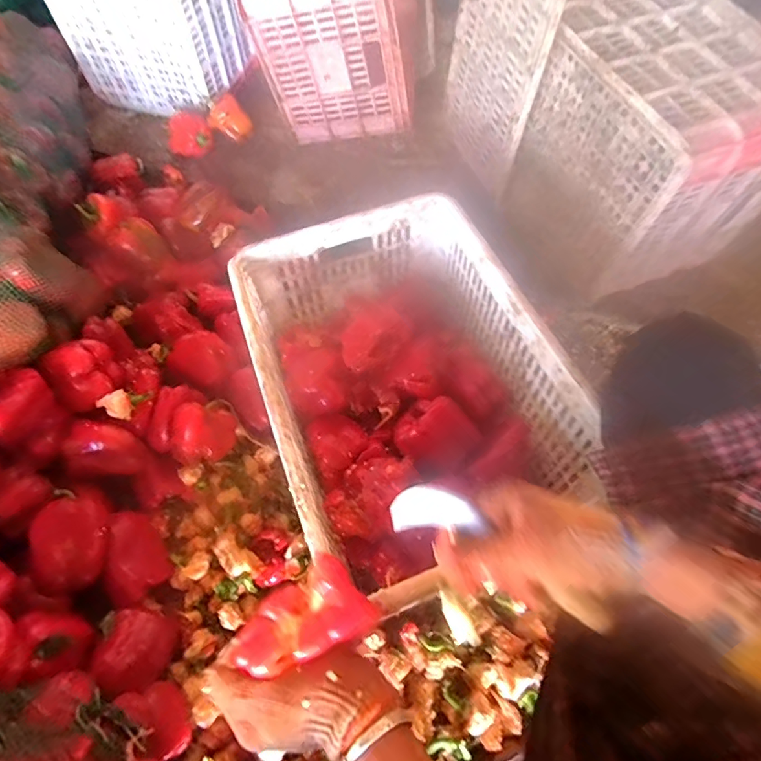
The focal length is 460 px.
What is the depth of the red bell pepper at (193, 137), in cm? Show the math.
Edges: (190, 111), (190, 157)
True size: about 11.0 cm
Size in pixels = 157 - 111 = 46 px
Depth = focal length * true size / size in pixels = 460 * 11.0 / 46 = 110.0 cm
